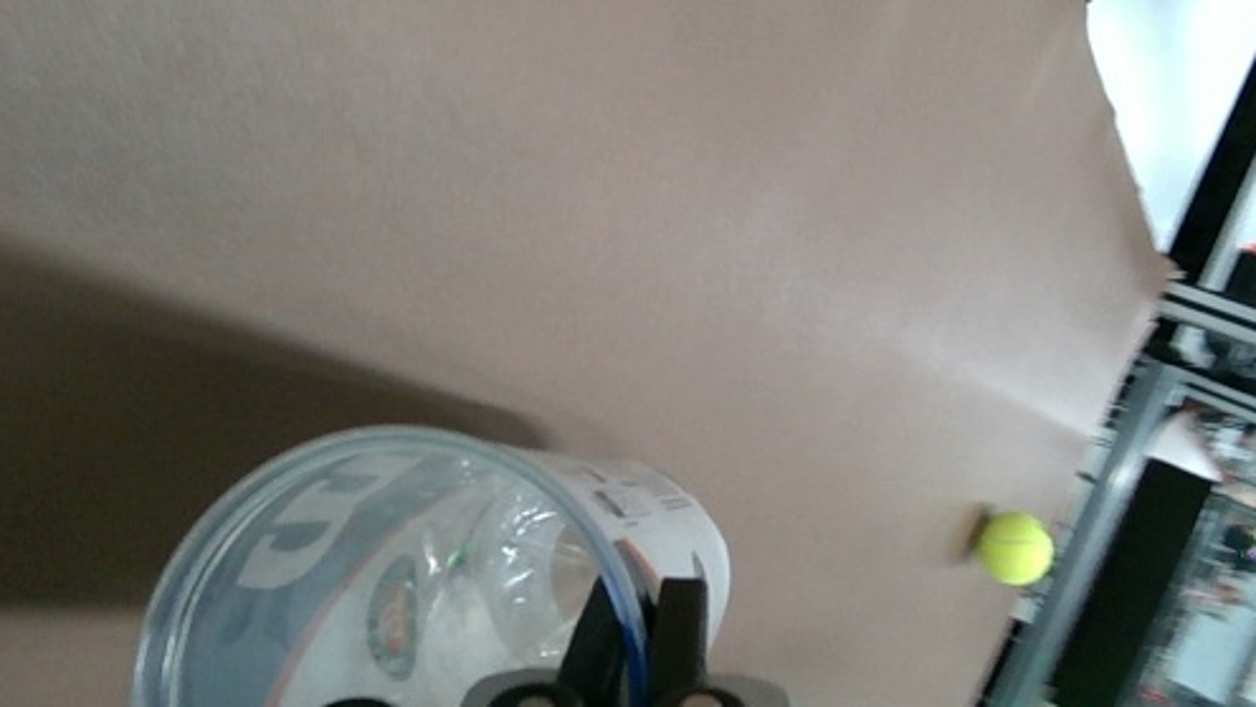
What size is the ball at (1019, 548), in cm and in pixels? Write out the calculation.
Actual size ≈ 6.9 cm
Edges: (976, 548), (1052, 548)
Size in pixels = 1052 - 976 = 76 px
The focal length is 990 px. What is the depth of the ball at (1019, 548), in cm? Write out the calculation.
Depth = focal length × actual size / size in pixels = 990 × 6.9 / 76 = 89.9 cm
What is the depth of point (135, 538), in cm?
23.2
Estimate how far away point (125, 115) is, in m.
0.196
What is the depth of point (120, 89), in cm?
19.4
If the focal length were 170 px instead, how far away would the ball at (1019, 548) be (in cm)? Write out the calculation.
Depth = focal length × actual size / size in pixels = 170 × 6.9 / 76 = 15.4 cm
